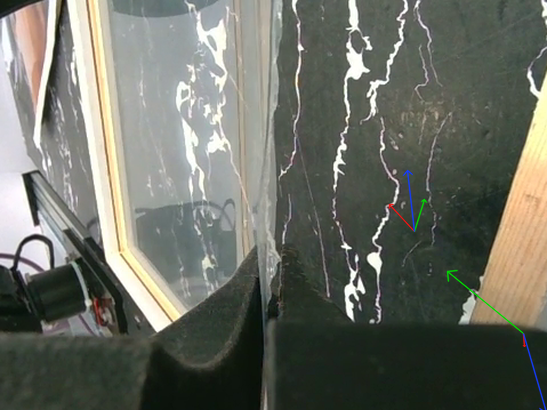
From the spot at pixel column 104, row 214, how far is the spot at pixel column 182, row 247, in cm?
10.5
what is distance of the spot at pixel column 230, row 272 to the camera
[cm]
28.0
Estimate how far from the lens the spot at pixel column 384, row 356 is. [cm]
3.2
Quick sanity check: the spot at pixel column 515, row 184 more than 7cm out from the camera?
yes
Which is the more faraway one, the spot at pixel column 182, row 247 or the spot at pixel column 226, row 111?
spot at pixel column 182, row 247
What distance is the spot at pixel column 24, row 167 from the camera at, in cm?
80.8
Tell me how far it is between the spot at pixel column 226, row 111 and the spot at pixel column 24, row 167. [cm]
68.5
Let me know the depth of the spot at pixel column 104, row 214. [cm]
40.3
